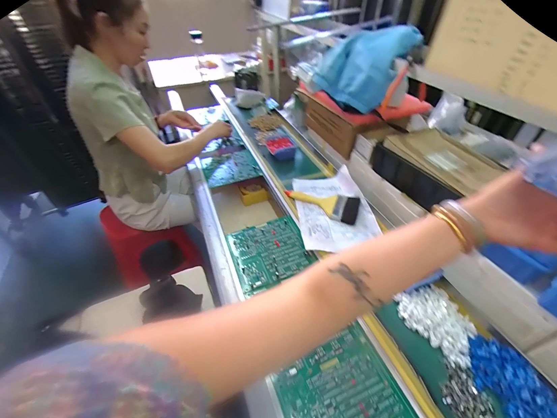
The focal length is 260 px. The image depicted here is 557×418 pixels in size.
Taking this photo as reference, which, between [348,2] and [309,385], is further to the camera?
[348,2]

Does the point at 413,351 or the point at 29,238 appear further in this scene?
the point at 29,238

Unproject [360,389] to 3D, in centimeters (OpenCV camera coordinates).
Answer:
(13.5, 29.7, 42.3)

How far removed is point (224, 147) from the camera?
1065mm

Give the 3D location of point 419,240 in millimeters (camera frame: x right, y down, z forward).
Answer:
(166, 37, 300)

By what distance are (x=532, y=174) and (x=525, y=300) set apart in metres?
0.358

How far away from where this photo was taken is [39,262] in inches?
62.14

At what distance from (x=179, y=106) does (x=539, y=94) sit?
5.563 feet

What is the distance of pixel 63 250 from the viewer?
1632 mm

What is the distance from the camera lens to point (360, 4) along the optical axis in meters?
1.654

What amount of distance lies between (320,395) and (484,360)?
0.905ft

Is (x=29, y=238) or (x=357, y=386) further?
(x=29, y=238)

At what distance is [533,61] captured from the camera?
0.377m

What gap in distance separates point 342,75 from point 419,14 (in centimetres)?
96.8

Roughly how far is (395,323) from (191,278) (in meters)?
0.607

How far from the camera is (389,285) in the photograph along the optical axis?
296mm

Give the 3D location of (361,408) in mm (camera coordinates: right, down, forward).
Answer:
(132, 315, 406)

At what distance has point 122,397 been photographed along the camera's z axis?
163mm

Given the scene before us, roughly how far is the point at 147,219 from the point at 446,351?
1.060 metres

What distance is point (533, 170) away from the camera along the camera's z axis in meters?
0.256

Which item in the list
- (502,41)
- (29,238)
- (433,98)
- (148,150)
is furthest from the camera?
(29,238)

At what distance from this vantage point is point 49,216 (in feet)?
5.363

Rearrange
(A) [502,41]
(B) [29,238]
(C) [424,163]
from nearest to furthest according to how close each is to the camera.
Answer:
1. (A) [502,41]
2. (C) [424,163]
3. (B) [29,238]
